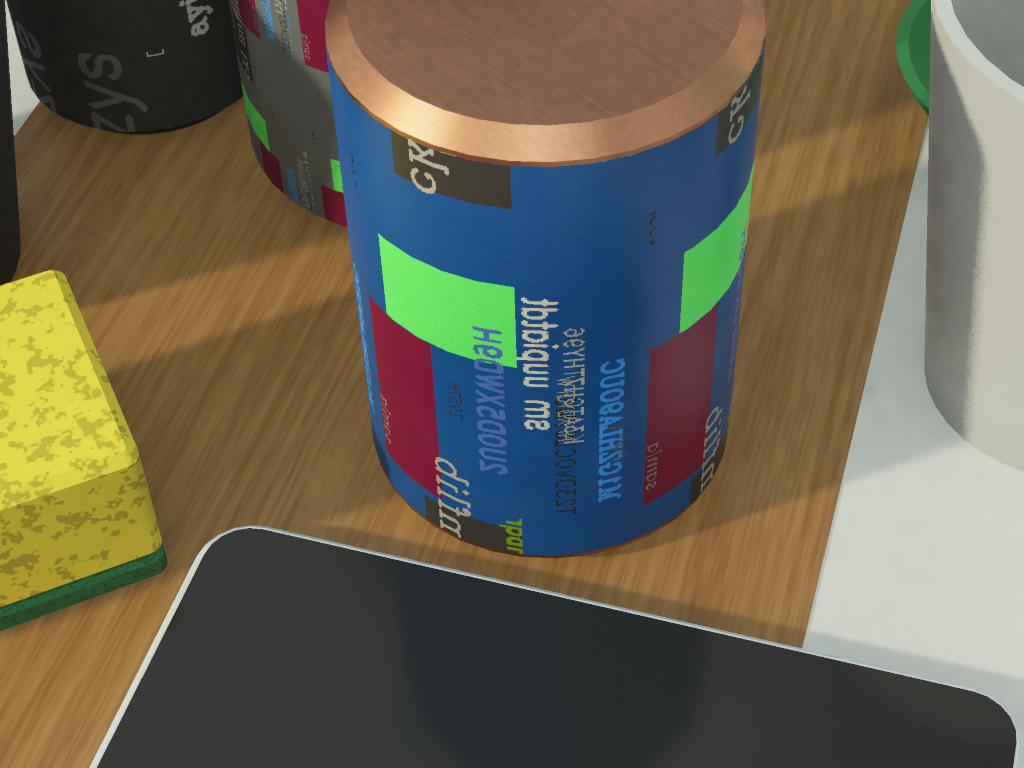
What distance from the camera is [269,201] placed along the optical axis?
0.446m

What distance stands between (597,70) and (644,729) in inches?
4.64

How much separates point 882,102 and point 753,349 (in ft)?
0.299

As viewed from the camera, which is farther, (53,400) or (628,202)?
(53,400)

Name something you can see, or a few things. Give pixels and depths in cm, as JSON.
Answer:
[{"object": "can", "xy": [547, 254], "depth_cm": 30.8}]

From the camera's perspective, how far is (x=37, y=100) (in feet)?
1.555

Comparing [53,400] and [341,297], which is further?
[341,297]

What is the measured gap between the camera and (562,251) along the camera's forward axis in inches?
12.11

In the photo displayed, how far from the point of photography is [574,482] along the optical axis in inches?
13.86

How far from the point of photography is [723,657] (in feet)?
1.140

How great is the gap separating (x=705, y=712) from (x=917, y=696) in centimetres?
3.8

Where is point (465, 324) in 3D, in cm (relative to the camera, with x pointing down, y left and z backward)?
(-1.0, 0.8, -32.4)

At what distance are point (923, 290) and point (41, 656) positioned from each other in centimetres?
20.5

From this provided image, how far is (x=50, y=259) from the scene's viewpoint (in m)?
0.435

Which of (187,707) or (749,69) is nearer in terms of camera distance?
(749,69)

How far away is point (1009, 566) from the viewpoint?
1.215 feet

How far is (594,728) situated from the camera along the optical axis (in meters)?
0.338

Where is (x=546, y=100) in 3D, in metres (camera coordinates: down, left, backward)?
(-0.045, -0.005, -0.297)
